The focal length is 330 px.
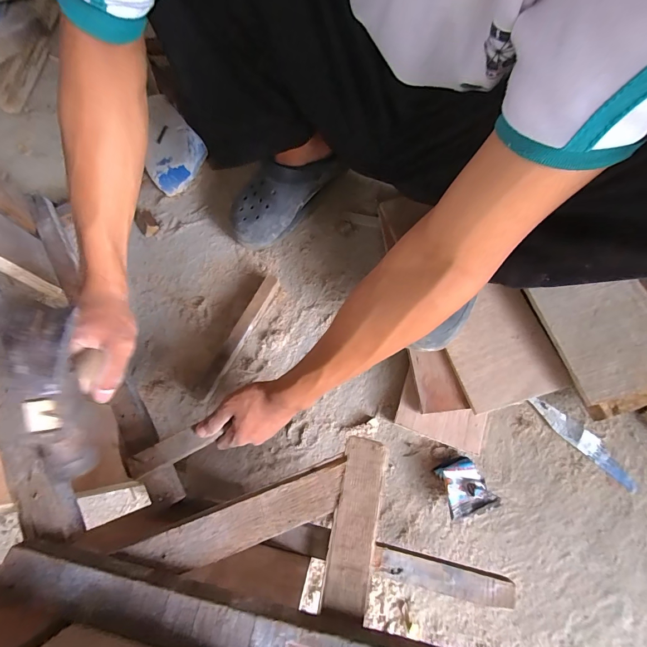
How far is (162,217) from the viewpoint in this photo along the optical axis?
65.9cm

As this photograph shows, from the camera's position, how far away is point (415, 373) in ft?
1.672

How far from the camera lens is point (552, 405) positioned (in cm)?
51.2

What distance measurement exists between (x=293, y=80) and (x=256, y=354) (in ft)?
1.289

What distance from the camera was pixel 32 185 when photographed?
704mm

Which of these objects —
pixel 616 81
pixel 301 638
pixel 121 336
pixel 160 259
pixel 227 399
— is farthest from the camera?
pixel 160 259

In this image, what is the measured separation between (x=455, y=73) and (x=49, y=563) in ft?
1.468

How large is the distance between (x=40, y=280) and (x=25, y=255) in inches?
1.95

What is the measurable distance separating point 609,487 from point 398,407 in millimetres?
312

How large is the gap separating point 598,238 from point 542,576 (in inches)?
18.20

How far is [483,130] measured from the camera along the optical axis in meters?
0.293

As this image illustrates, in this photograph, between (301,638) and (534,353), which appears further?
(534,353)

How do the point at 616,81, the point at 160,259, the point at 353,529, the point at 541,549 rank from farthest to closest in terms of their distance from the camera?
the point at 160,259
the point at 541,549
the point at 353,529
the point at 616,81

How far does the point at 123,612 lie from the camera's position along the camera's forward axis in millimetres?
211

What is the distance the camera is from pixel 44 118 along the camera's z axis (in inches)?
29.83

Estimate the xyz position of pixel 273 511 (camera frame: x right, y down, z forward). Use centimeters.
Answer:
(-3.7, 14.0, 24.7)

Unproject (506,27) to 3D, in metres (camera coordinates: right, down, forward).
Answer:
(0.100, -0.161, 0.181)

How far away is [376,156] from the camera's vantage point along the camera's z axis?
1.433 ft

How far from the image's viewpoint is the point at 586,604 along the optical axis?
0.430 m

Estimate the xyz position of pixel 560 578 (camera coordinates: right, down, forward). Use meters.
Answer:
(0.316, 0.339, 0.443)

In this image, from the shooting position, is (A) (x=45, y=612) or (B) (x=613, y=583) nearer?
(A) (x=45, y=612)

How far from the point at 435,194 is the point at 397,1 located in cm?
21.1

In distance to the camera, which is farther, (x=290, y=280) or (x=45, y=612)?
(x=290, y=280)
